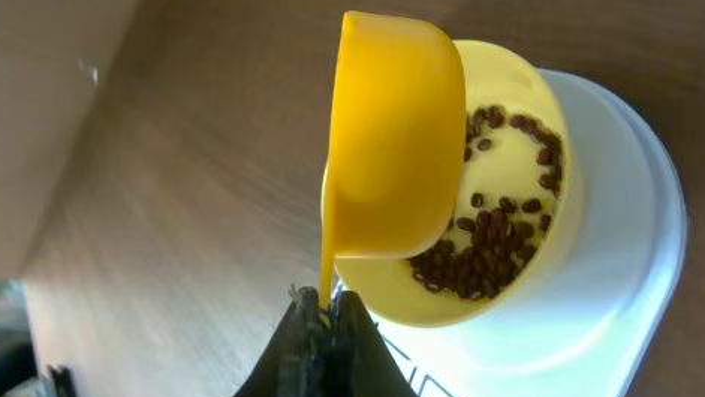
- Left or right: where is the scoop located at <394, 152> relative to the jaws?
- Right
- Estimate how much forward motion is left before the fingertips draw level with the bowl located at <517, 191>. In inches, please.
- 4.4 in
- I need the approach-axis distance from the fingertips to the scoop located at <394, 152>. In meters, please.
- 0.019 m
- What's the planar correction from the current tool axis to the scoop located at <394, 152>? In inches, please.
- Right 0.5 in; up 1.0 in
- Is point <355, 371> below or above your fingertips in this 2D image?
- Below
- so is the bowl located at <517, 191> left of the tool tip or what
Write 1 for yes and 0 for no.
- 0
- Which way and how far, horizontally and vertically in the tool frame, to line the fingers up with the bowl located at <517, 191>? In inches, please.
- Right 3.1 in; down 1.6 in
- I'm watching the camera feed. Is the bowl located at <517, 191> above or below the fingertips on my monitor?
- Above
